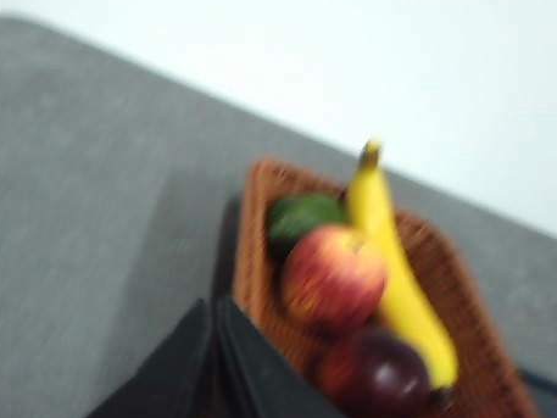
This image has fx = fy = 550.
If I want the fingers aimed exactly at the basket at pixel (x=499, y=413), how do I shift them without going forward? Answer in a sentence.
The in-plane displacement between the gripper axis and the basket at pixel (x=499, y=413) amounts to 17.1 centimeters to the right and 18.0 centimeters down.
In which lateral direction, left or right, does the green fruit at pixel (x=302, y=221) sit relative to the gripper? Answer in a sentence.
The lateral correction needed for the green fruit at pixel (x=302, y=221) is to the right.
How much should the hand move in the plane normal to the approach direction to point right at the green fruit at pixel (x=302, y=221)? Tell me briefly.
Go 6.6 centimeters to the right and 10.6 centimeters down.
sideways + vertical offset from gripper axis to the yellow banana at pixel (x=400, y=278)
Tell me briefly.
You'd move 13.7 centimeters to the right and 14.2 centimeters down.
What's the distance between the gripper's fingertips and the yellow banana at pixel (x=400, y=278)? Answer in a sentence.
The yellow banana at pixel (x=400, y=278) sits 32.4 centimeters from the gripper's fingertips.
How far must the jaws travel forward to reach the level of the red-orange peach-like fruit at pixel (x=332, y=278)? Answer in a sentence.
Measured along the approach axis, the fingertips are short of the red-orange peach-like fruit at pixel (x=332, y=278) by 21.1 centimeters.
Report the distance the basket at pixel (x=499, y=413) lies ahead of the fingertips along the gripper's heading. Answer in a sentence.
For the fingertips to be even with the basket at pixel (x=499, y=413), the arm must advance 16.2 centimeters.
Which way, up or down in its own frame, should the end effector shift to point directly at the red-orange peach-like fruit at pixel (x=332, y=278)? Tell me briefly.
It's down in the gripper's frame.
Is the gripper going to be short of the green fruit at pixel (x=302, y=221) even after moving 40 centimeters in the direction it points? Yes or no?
No.
